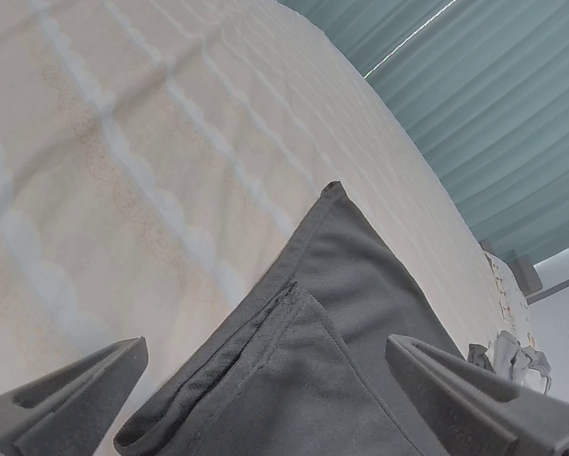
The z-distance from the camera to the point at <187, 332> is 12.1 centimetres.
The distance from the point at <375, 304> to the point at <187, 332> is 18.0 centimetres.
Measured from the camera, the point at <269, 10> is 58.5 centimetres away.
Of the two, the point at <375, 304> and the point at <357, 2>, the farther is the point at <357, 2>.
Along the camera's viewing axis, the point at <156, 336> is 11.0 centimetres out.
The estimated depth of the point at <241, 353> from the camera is 13.3 centimetres.
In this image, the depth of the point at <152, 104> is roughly 16.7 centimetres.
